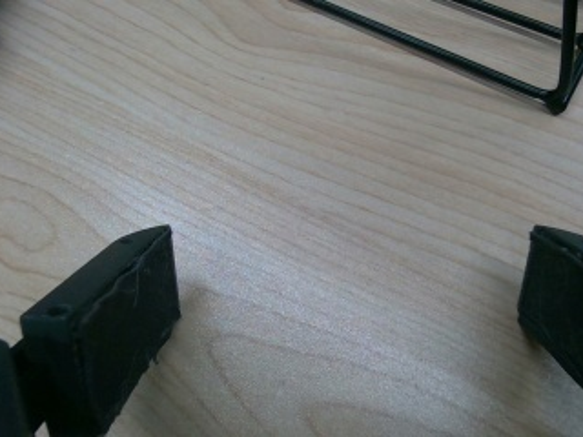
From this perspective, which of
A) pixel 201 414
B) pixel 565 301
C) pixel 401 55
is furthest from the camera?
pixel 401 55

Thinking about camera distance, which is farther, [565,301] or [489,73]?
[489,73]

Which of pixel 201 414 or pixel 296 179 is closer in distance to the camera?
pixel 201 414

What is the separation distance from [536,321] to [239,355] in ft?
0.217

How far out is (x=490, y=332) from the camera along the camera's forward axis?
94mm

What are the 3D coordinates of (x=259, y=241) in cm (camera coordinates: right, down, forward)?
(-0.9, 0.6, 10.9)

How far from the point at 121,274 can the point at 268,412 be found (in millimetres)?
47

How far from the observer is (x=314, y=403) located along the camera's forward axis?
89mm

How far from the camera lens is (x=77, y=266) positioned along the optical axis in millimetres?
109

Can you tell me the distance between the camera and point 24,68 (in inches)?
5.78

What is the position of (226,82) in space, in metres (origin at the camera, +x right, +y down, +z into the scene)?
(-0.022, -0.047, 0.138)

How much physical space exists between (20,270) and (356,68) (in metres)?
0.120

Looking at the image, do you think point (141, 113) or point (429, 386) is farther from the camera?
point (141, 113)

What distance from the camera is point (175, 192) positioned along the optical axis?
11.8cm

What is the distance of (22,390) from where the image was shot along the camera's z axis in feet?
0.185

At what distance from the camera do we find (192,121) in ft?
0.429

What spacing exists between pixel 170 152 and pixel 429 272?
0.277 feet

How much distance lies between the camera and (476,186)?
113mm

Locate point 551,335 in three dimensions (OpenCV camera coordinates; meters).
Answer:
(0.051, 0.023, 0.074)

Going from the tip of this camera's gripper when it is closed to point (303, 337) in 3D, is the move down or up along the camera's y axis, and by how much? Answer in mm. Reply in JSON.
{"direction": "down", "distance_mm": 23}

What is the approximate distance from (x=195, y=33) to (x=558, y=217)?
13.8 cm

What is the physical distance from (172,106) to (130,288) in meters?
0.082

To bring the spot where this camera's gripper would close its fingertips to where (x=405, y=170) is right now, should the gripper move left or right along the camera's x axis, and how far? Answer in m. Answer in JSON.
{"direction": "right", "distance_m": 0.019}

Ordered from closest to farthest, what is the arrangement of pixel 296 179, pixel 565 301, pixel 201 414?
pixel 565 301 < pixel 201 414 < pixel 296 179

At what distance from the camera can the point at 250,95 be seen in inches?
5.30

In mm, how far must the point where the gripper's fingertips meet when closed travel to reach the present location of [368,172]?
23

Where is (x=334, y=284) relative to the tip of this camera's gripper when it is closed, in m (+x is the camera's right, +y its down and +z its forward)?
(-0.004, 0.011, -0.010)
